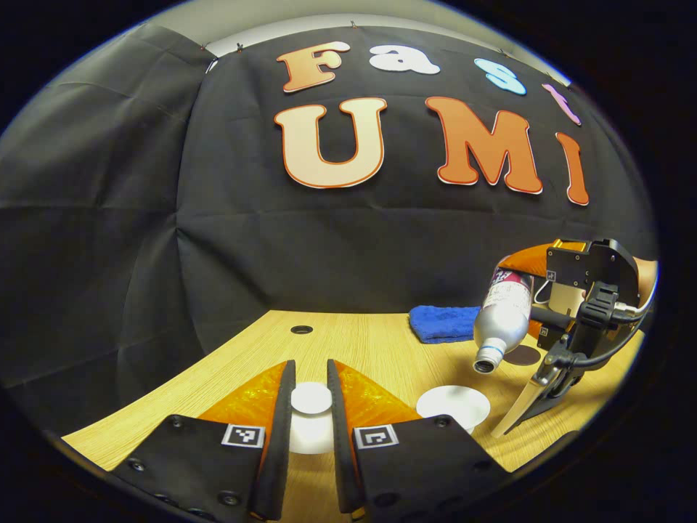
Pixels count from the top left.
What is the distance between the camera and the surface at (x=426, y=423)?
6.7 centimetres or so.
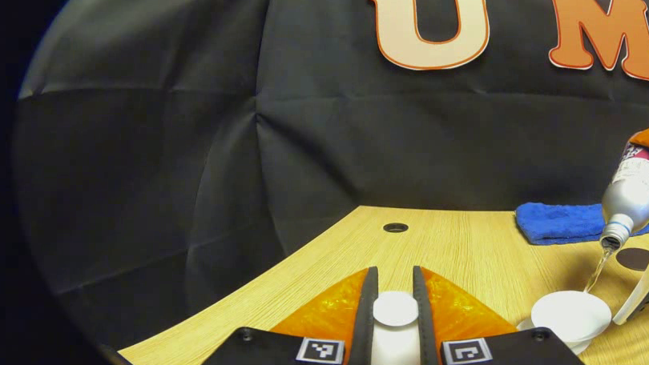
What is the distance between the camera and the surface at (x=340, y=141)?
66.7 centimetres or so.
